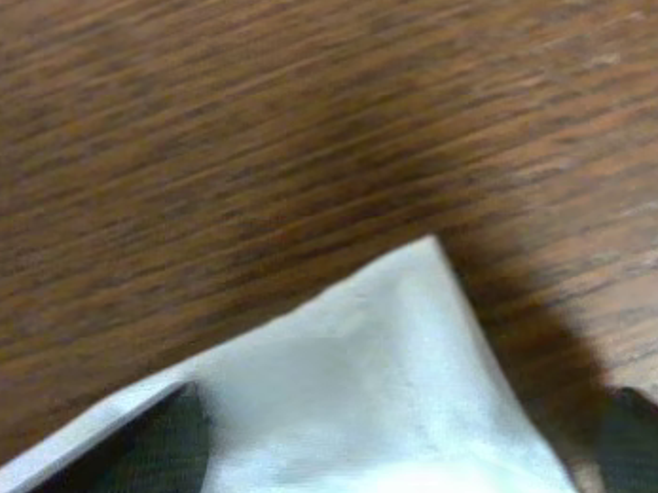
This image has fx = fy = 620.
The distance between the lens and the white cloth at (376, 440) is 0.10 m.
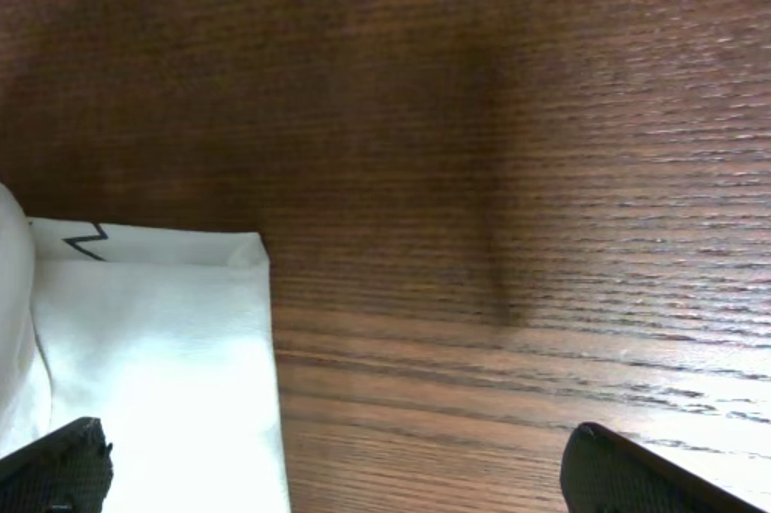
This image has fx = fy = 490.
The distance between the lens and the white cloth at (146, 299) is 0.14 m.
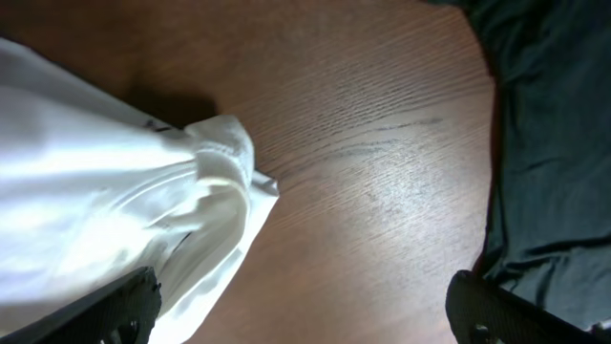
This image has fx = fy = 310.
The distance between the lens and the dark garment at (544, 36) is 0.20 m.
